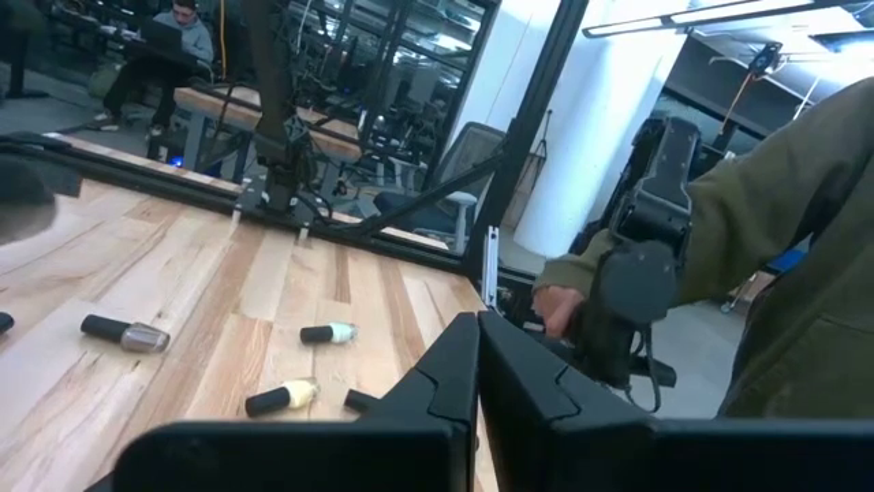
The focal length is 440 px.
[INFO] the dark cap at <104, 328> left-right relation to gripper: left
[INFO] the dark cap at <104, 328> along-axis offset from fingertips: 21.9 cm
